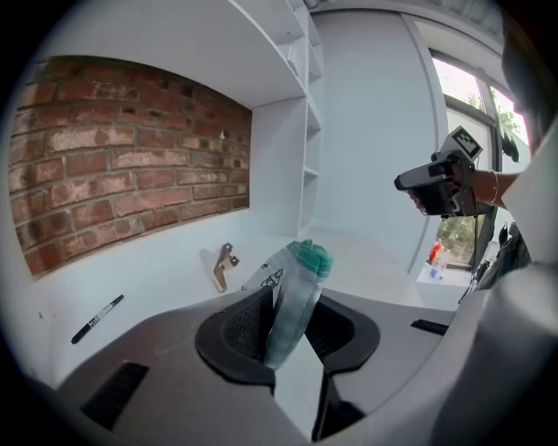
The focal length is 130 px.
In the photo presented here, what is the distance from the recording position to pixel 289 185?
45.8 centimetres

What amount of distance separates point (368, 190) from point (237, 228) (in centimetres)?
71.4

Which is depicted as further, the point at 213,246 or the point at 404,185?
the point at 213,246

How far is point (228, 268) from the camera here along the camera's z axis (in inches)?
11.26

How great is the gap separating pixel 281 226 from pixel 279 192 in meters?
0.128

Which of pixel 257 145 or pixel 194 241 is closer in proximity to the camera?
pixel 194 241

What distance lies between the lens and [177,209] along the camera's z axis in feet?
1.182

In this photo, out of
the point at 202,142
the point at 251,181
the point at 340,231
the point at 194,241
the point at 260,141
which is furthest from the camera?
the point at 340,231

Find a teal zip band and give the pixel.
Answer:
(310, 256)

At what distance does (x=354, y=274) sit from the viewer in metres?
0.296

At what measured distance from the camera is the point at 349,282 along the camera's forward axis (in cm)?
26.8

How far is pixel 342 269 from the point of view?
31.6 cm

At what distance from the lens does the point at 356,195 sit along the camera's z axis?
2.242ft

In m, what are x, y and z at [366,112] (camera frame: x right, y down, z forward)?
(0.468, -0.619, 0.537)

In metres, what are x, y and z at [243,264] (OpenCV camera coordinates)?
(-0.098, 0.103, 0.314)

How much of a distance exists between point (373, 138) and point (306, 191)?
499 millimetres

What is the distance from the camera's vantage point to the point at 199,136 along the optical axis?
365 millimetres

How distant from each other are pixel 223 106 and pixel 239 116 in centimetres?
9.7
